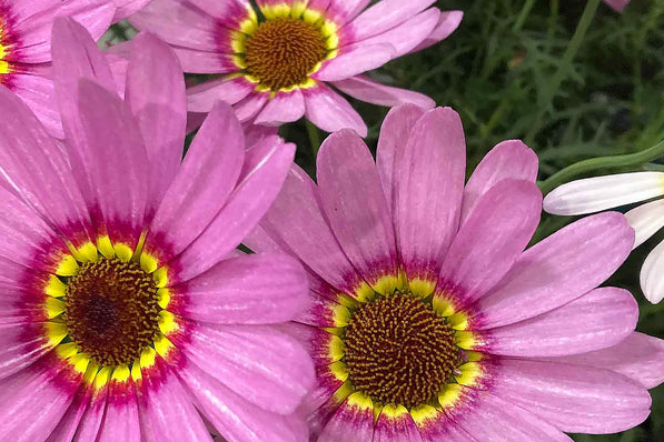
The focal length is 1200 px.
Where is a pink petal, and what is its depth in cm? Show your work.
Pixel: (430, 190)
Edge pixels: (417, 274), (442, 108)
Size in pixels = √((442 - 417)² + (274 - 108)²) = 168 px
Physical size ≈ 2.3 cm
Depth = focal length × physical size / size in pixels = 1200 × 2.3 / 168 = 16.4 cm
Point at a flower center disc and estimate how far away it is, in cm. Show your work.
Pixel: (399, 351)
Edge pixels: (349, 321), (448, 380)
Size in pixels = √((448 - 349)² + (380 - 321)²) = 115 px
Physical size ≈ 1.7 cm
Depth = focal length × physical size / size in pixels = 1200 × 1.7 / 115 = 17.7 cm
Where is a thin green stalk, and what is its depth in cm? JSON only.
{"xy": [587, 14], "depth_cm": 19.3}
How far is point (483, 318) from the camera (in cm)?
16.8
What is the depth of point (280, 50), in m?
0.211
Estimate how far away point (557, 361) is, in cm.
16.3
